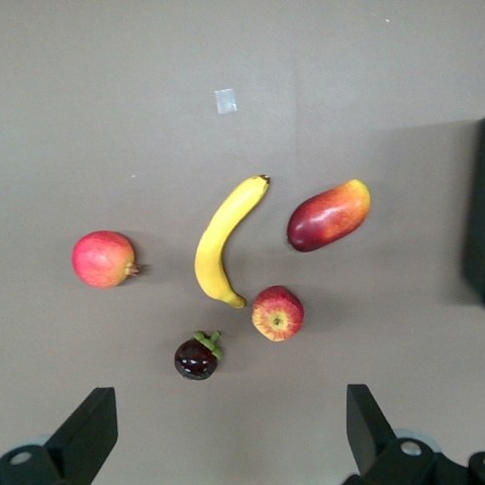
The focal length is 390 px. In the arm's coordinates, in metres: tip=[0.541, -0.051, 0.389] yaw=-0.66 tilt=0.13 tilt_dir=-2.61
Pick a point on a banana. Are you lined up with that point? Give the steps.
Banana: pixel (250, 191)
Spot straight below the gripper: (264, 233)
Gap right in the picture ~ -0.016 m
Gap up in the picture ~ 0.061 m
Picture right, in the arm's axes = (cos(yaw), sin(yaw)) = (cos(-0.66), sin(-0.66)) = (0.790, -0.613)
Picture up, in the arm's axes = (-sin(yaw), cos(yaw)) = (0.613, 0.790)
Move = gap right * picture right + gap up * picture up = -0.016 * (0.790, -0.613) + 0.061 * (0.613, 0.790) = (0.025, 0.058) m
Goal = tip + move = (0.541, -0.051) + (0.025, 0.058) = (0.566, 0.007) m
Distance to move = sqrt(0.025**2 + 0.058**2) = 0.063 m
Lined up (within 0.02 m)? 0.063 >= 0.02, so no
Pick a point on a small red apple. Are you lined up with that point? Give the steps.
Small red apple: pixel (277, 317)
Spot straight below the gripper: (264, 233)
Gap right in the picture ~ 0.017 m
Gap up in the picture ~ -0.102 m
Picture right, in the arm's axes = (cos(yaw), sin(yaw)) = (cos(-0.66), sin(-0.66)) = (0.790, -0.613)
Picture up, in the arm's axes = (-sin(yaw), cos(yaw)) = (0.613, 0.790)
Move = gap right * picture right + gap up * picture up = 0.017 * (0.790, -0.613) + (-0.102) * (0.613, 0.790) = (-0.049, -0.091) m
Goal = tip + move = (0.541, -0.051) + (-0.049, -0.091) = (0.492, -0.142) m
Distance to move = sqrt((-0.049)**2 + (-0.091)**2) = 0.103 m
Lined up (within 0.02 m)? 0.103 >= 0.02, so no
